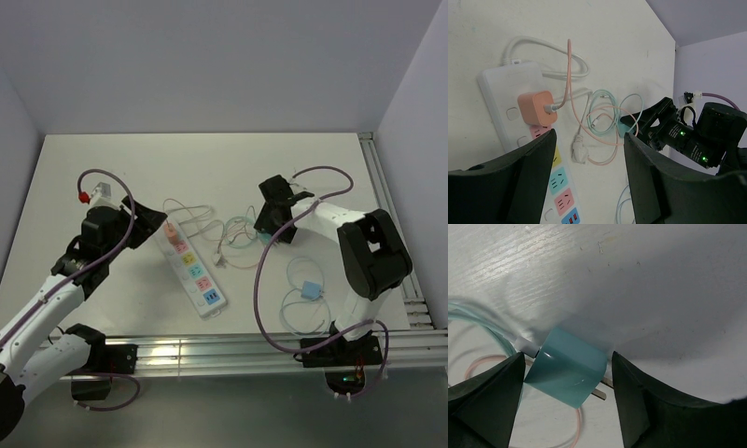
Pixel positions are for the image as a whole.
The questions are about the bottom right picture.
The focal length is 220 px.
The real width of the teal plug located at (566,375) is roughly 4 centimeters.
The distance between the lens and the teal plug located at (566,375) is 13 centimeters.
